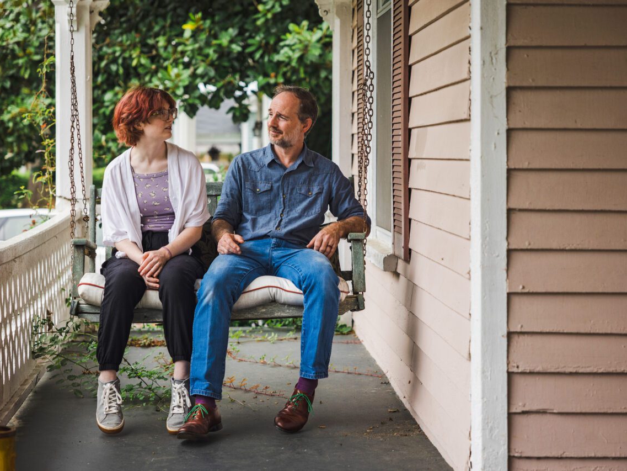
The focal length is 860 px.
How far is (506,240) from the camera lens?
2.55 meters

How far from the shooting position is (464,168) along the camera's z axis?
2.71m

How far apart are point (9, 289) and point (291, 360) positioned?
1656mm

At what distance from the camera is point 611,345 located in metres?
2.57

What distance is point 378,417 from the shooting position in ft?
11.9

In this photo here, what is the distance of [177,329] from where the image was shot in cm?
336

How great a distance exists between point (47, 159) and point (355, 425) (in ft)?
10.8

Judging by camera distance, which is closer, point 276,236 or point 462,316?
point 462,316

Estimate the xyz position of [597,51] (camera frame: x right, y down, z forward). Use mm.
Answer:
(840, -544, 2525)

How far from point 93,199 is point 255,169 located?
0.92 meters

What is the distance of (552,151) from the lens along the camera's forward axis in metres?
2.54

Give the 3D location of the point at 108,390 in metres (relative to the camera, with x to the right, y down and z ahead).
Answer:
(-0.80, 0.61, 3.38)

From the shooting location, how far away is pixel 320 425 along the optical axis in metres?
3.51

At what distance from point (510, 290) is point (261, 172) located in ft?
5.14

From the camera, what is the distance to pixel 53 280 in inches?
196

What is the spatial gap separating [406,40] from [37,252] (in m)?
2.23

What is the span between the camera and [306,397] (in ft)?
11.1

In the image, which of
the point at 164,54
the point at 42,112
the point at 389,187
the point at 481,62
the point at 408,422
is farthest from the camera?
the point at 164,54

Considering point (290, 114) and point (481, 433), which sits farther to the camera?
point (290, 114)

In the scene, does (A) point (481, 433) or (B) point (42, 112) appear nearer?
(A) point (481, 433)

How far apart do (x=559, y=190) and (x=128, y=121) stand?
187 centimetres

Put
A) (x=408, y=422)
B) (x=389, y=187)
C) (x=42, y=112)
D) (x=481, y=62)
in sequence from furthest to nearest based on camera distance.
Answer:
(x=42, y=112) > (x=389, y=187) > (x=408, y=422) > (x=481, y=62)

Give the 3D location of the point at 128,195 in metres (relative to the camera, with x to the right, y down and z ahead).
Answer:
(-0.78, -0.17, 3.66)
